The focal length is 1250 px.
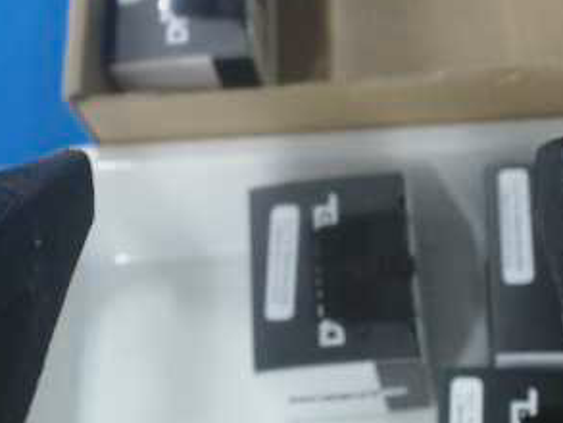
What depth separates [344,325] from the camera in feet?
1.145

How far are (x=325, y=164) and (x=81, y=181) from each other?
0.245 metres

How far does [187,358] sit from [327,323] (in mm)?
78

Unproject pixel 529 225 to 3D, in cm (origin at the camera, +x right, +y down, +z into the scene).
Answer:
(7.0, 0.4, 35.4)

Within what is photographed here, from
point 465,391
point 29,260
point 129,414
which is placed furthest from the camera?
point 129,414

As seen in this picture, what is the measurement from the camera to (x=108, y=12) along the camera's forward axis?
1.335 ft

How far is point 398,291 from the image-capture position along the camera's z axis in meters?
0.351

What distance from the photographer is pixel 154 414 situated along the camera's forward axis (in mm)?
407

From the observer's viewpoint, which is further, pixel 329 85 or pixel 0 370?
pixel 329 85

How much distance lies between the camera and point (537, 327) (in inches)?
13.42

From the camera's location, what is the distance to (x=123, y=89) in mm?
410

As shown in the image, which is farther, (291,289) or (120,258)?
(120,258)

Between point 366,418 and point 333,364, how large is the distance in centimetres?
5.5

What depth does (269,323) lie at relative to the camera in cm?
35.3

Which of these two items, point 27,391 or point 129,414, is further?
point 129,414

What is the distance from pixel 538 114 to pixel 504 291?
64mm

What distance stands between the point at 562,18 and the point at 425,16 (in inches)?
1.90

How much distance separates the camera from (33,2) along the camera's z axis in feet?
1.572

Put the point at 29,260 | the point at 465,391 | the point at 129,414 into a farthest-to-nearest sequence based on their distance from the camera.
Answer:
the point at 129,414, the point at 465,391, the point at 29,260

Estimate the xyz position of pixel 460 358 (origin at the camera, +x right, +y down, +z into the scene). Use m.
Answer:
(0.056, 0.046, 0.396)

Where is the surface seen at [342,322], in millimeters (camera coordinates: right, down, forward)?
(17, 31, 349)

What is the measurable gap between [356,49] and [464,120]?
7.6 centimetres

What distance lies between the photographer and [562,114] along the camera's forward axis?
38.1cm
